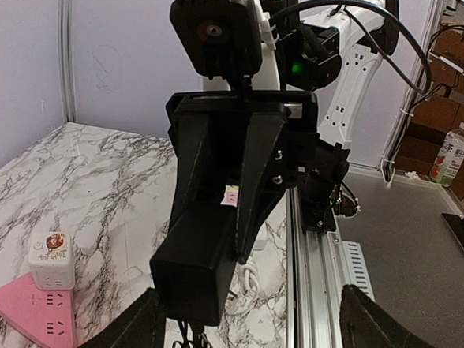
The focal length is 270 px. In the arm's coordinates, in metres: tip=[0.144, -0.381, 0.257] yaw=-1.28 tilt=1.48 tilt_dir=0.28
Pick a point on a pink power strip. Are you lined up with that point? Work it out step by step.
Pink power strip: at (40, 314)
Spot straight below the gripper: below the picture
Offset right in the picture ≈ -0.226 m
Offset up in the picture ≈ 0.045 m
Picture right, in the arm's axes = (cos(yaw), sin(yaw)) = (cos(-1.28), sin(-1.28)) = (0.287, -0.958)
Picture up, in the arm's axes = (-sin(yaw), cos(yaw)) = (0.958, 0.287)
Move = offset right × picture right + offset up × picture up = -0.226 × (0.287, -0.958) + 0.045 × (0.958, 0.287) = (-0.022, 0.229) m
Target = tip + move = (0.144, -0.381) + (-0.022, 0.229) = (0.122, -0.152) m
Length of the move = √((-0.022)² + 0.229²) = 0.230 m
Lined up (within 0.02 m)? 0.230 ≥ 0.02, so no
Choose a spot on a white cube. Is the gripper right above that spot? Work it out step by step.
White cube: at (50, 248)
Spot straight below the gripper: below the picture
Offset right in the picture ≈ -0.220 m
Offset up in the picture ≈ 0.111 m
Picture right, in the arm's axes = (cos(yaw), sin(yaw)) = (cos(-1.28), sin(-1.28)) = (0.287, -0.958)
Picture up, in the arm's axes = (-sin(yaw), cos(yaw)) = (0.958, 0.287)
Move = offset right × picture right + offset up × picture up = -0.220 × (0.287, -0.958) + 0.111 × (0.958, 0.287) = (0.043, 0.243) m
Target = tip + move = (0.144, -0.381) + (0.043, 0.243) = (0.187, -0.138) m
Length of the move = √(0.043² + 0.243²) = 0.247 m
Lined up (within 0.02 m)? 0.247 ≥ 0.02, so no
